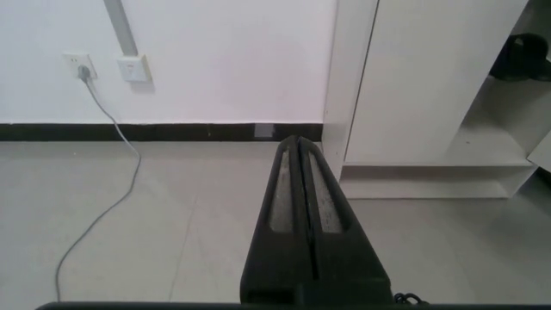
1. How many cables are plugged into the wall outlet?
One cable is plugged into the outlet.
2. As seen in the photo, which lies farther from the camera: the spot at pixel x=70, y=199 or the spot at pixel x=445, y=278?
spot at pixel x=70, y=199
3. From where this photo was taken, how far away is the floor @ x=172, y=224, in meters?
0.741
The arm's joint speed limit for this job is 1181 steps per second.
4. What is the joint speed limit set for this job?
1181 steps per second
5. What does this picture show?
A dark gripper points across a pale tiled floor toward a white wall with a plugged-in cord on the left and a white cabinet on the right.
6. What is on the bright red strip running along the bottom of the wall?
The strip along the bottom of the wall is black, not red, and has a small grey patch on it.
